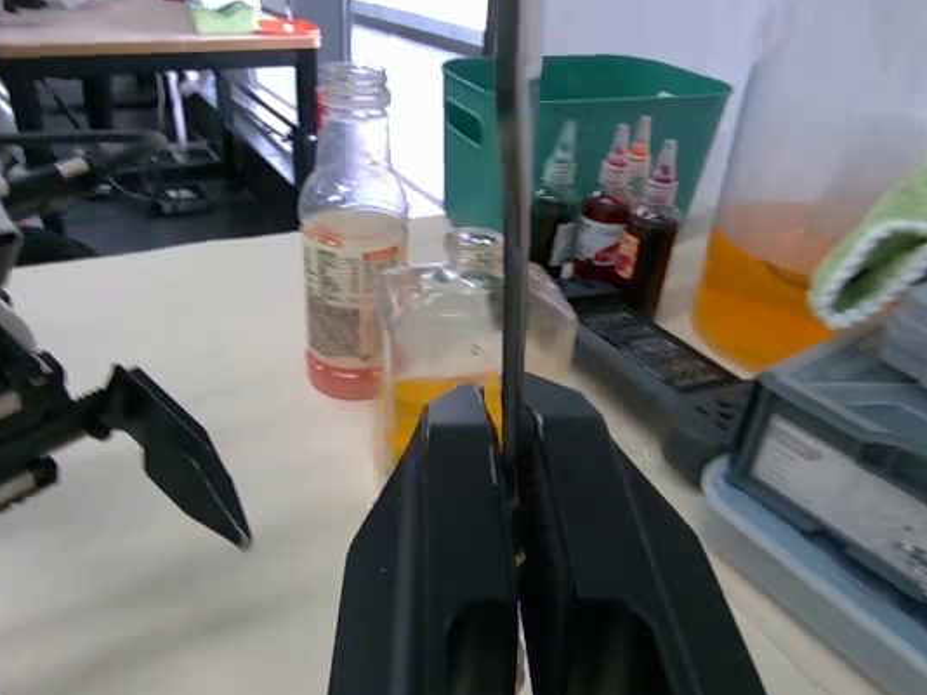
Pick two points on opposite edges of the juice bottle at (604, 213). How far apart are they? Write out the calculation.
Physical span: about 11.5 cm
Endpoints: (591, 278), (623, 123)
Span in pixels = sqrt((623 - 591)^2 + (278 - 123)^2) = 158 px
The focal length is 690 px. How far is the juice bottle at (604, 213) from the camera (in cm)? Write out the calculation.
Distance = focal length * physical span / span in pixels = 690 * 11.5 / 158 = 50.2 cm
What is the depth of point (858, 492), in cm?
28.8
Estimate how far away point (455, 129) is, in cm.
61.9
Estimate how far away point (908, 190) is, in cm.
33.6
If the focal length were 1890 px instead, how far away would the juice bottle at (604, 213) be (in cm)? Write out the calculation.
Distance = focal length * physical span / span in pixels = 1890 * 11.5 / 158 = 137.6 cm
